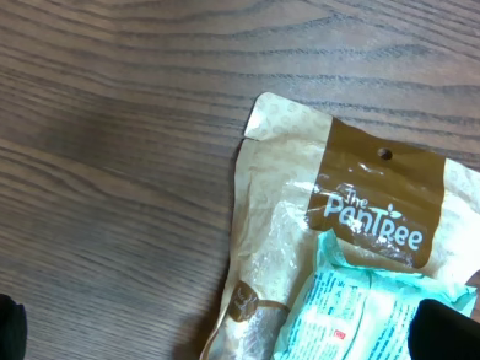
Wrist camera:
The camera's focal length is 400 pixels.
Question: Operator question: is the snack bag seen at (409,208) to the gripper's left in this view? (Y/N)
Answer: N

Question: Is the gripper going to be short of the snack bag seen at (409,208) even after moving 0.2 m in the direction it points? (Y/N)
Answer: N

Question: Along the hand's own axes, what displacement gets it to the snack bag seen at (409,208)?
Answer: 0.105 m to the right, 0.034 m down, 0.110 m forward

